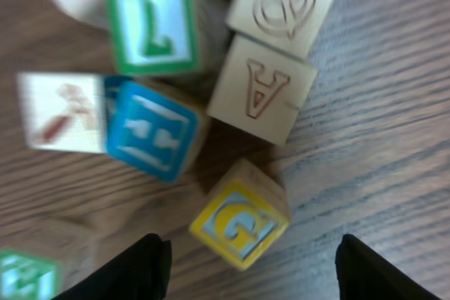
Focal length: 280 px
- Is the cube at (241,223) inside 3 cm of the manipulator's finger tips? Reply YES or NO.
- YES
